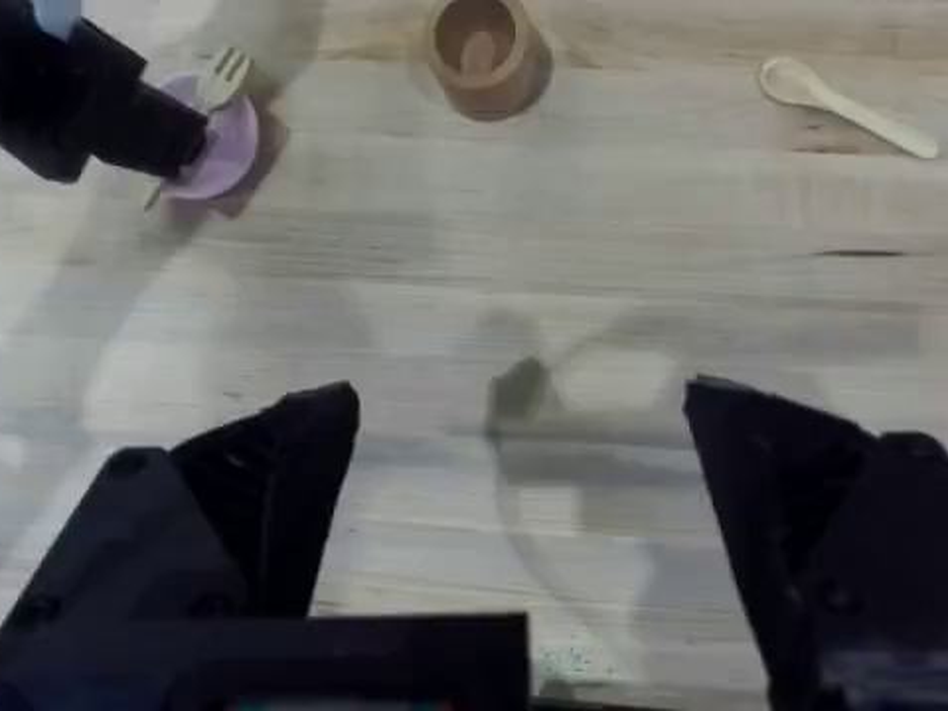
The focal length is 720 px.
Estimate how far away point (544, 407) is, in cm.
43.5
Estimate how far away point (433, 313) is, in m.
0.441
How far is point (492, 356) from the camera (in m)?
0.438
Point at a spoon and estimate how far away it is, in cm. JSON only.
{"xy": [848, 107], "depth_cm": 41.9}
